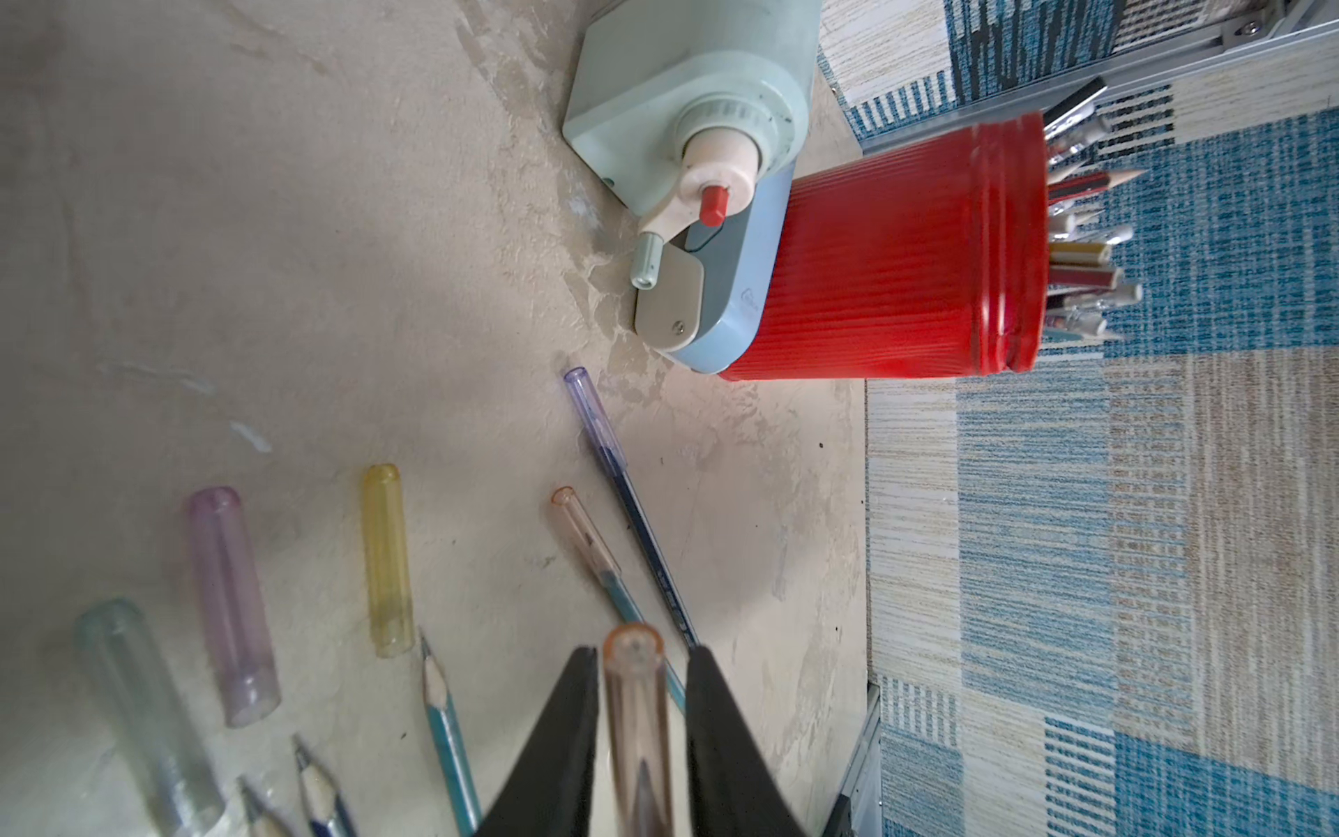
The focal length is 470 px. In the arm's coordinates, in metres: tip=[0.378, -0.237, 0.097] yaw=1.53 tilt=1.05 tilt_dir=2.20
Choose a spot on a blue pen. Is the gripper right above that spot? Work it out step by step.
Blue pen: at (583, 393)
Where the gripper would land: (439, 602)
Offset right in the picture ≈ 0.049 m
Offset up in the picture ≈ 0.063 m
Picture right, in the arm's axes = (cos(yaw), sin(yaw)) = (cos(1.53), sin(1.53)) = (0.041, 0.999)
Picture up, in the arm's axes = (-sin(yaw), cos(yaw)) = (-0.999, 0.041)
Move = offset right × picture right + offset up × picture up = 0.049 × (0.041, 0.999) + 0.063 × (-0.999, 0.041) = (-0.061, 0.052) m
New position = tip + move = (0.378, -0.237) + (-0.061, 0.052) = (0.317, -0.185) m
Distance to move = √((-0.061)² + 0.052²) = 0.080 m
Lined up (within 0.02 m)? 0.080 ≥ 0.02, so no
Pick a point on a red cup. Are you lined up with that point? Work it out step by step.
Red cup: at (909, 274)
Where the gripper would land: (439, 602)
Offset right in the picture ≈ 0.137 m
Offset up in the picture ≈ 0.111 m
Picture right, in the arm's axes = (cos(yaw), sin(yaw)) = (cos(1.53), sin(1.53)) = (0.041, 0.999)
Picture up, in the arm's axes = (-sin(yaw), cos(yaw)) = (-0.999, 0.041)
Move = offset right × picture right + offset up × picture up = 0.137 × (0.041, 0.999) + 0.111 × (-0.999, 0.041) = (-0.105, 0.141) m
New position = tip + move = (0.378, -0.237) + (-0.105, 0.141) = (0.273, -0.096) m
Distance to move = √((-0.105)² + 0.141²) = 0.176 m
Lined up (within 0.02 m)? 0.176 ≥ 0.02, so no
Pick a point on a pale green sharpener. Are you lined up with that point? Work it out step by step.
Pale green sharpener: at (685, 68)
Where the gripper would land: (439, 602)
Offset right in the picture ≈ 0.037 m
Offset up in the picture ≈ 0.155 m
Picture right, in the arm's axes = (cos(yaw), sin(yaw)) = (cos(1.53), sin(1.53)) = (0.041, 0.999)
Picture up, in the arm's axes = (-sin(yaw), cos(yaw)) = (-0.999, 0.041)
Move = offset right × picture right + offset up × picture up = 0.037 × (0.041, 0.999) + 0.155 × (-0.999, 0.041) = (-0.153, 0.043) m
New position = tip + move = (0.378, -0.237) + (-0.153, 0.043) = (0.225, -0.194) m
Distance to move = √((-0.153)² + 0.043²) = 0.159 m
Lined up (within 0.02 m)? 0.159 ≥ 0.02, so no
